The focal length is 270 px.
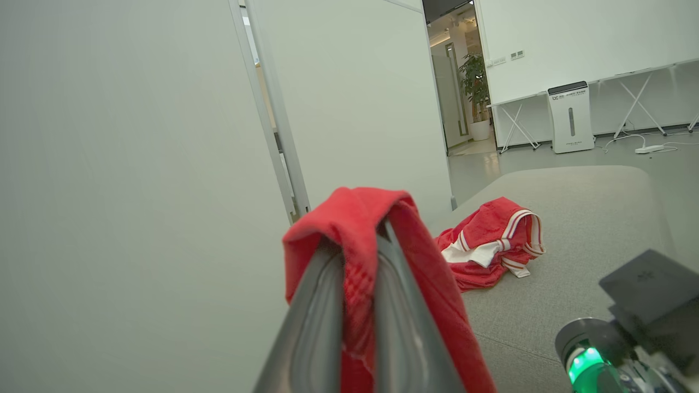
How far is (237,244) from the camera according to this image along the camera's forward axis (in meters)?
0.670

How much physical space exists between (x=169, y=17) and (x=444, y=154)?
1.234m

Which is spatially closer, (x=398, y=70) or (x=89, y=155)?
(x=89, y=155)

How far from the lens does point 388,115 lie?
1.092 m

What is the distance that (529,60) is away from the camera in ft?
9.727

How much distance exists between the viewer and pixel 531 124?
125.22 inches

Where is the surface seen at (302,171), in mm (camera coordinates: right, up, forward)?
(-142, 54, 806)

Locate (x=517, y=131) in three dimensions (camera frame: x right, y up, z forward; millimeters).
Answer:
(2127, 741, 3355)

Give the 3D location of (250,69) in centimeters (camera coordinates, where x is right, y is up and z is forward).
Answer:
(-26.1, 32.0, 70.4)

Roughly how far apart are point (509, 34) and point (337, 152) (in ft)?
10.905

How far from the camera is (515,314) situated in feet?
1.308

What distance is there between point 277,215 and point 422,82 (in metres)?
0.960

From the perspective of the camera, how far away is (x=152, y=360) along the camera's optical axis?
0.535m

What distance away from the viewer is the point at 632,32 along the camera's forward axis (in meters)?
2.245

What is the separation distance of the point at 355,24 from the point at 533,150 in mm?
3128

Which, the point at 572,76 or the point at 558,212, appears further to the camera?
the point at 572,76

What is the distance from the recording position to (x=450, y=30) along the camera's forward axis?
421.3cm

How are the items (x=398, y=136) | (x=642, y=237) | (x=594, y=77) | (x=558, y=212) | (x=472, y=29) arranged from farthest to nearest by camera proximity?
(x=472, y=29)
(x=594, y=77)
(x=398, y=136)
(x=558, y=212)
(x=642, y=237)

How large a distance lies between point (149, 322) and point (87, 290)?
13.2 centimetres

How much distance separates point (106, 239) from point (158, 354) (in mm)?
265

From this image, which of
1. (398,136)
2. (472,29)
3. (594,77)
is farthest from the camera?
(472,29)

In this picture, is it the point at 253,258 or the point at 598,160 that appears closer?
the point at 253,258

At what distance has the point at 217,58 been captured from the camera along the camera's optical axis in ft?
2.120
